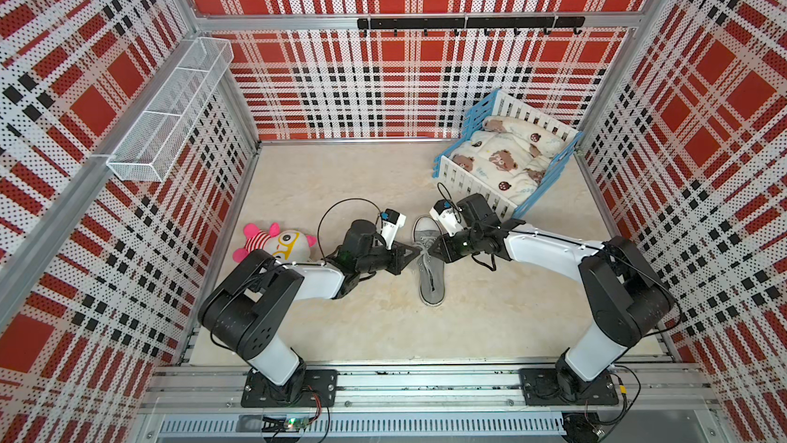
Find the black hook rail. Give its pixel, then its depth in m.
(394, 23), 0.895 m
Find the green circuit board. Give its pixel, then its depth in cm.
(269, 424), 73.6 cm
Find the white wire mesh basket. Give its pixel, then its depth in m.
(147, 152), 0.698 m
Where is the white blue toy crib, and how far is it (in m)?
(506, 150), 1.051 m
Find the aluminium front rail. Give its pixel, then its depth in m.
(166, 389), 0.766 m
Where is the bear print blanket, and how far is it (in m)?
(516, 159), 1.037 m
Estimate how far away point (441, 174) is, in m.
1.102
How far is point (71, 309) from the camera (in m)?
0.586
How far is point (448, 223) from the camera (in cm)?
83.5
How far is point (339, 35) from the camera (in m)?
0.972
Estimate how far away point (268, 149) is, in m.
1.240
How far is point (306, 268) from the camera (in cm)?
57.7
